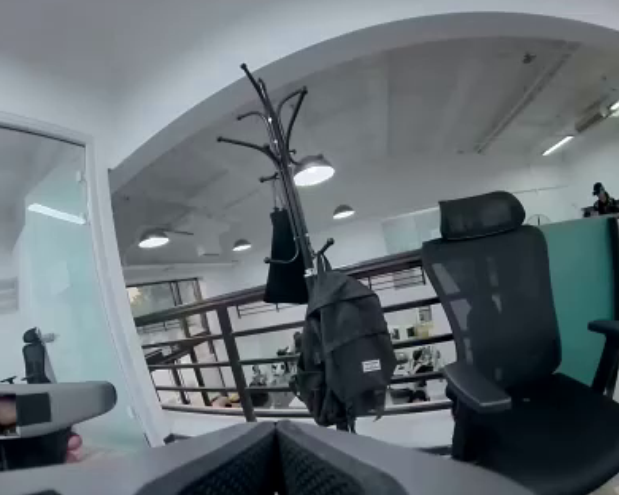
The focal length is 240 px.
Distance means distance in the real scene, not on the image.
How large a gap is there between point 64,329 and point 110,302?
356 millimetres

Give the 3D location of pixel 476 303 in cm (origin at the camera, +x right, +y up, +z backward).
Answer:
(57.6, -16.4, -73.7)

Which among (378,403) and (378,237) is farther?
(378,237)

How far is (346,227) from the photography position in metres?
5.956

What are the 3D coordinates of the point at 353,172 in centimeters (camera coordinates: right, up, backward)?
(98.9, 170.9, -553.8)

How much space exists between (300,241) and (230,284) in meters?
6.067

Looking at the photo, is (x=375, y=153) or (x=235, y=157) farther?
(x=375, y=153)

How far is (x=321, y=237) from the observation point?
6.090 meters

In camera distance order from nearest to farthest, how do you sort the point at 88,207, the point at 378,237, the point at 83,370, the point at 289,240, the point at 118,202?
the point at 289,240
the point at 83,370
the point at 88,207
the point at 118,202
the point at 378,237

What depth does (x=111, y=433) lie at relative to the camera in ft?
3.147

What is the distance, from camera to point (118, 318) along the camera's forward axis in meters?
1.197

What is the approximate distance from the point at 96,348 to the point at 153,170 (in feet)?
10.769

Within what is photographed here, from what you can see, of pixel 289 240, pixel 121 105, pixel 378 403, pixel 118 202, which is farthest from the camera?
pixel 118 202

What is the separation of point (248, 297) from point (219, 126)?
10.002 feet

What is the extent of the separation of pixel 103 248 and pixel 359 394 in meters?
1.694

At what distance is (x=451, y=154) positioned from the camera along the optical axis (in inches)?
203.13

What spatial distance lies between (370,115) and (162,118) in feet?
11.363

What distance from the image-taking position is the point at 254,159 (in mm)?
4157

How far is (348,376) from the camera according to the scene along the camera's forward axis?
575 millimetres

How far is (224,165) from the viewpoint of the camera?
4.054m

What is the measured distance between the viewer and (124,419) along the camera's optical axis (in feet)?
3.474

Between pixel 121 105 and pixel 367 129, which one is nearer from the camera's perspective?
pixel 121 105

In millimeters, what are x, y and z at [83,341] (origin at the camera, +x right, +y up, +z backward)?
(-1430, -526, -1038)
